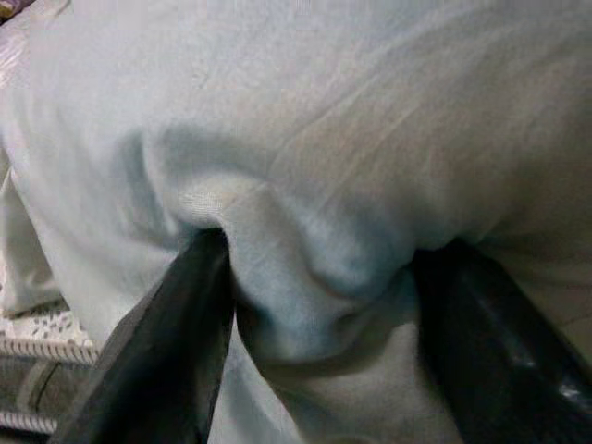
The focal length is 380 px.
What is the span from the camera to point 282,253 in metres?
0.07

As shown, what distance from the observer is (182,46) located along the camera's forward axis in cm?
8.4

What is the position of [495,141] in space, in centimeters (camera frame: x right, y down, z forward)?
(3.1, -1.2, 5.9)

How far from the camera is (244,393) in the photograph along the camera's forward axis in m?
0.10

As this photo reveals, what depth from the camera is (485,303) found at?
0.07m

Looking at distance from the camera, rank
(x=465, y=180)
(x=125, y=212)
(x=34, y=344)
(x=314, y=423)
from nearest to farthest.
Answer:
(x=465, y=180), (x=314, y=423), (x=125, y=212), (x=34, y=344)

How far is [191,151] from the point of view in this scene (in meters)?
0.08

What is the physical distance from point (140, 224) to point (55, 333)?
0.20 metres

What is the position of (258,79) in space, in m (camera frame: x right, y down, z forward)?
(-0.007, -0.026, 0.069)

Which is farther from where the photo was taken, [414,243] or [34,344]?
[34,344]

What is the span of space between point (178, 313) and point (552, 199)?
67 mm

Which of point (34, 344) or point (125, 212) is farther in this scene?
point (34, 344)

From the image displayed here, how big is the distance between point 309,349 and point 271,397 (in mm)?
22

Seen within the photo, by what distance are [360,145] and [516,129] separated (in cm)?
2.4

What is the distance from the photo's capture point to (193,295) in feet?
0.22

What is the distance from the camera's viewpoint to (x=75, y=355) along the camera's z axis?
0.763 feet

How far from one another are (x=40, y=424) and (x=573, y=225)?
318 millimetres

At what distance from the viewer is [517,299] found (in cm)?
6.4

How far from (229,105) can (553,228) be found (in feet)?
0.21

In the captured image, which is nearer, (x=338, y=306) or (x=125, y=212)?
(x=338, y=306)

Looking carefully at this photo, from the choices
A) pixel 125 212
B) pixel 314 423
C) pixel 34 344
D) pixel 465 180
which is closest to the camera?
pixel 465 180

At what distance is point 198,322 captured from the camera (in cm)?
6.5

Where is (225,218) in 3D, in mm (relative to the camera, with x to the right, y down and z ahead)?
(-14, 0, 73)
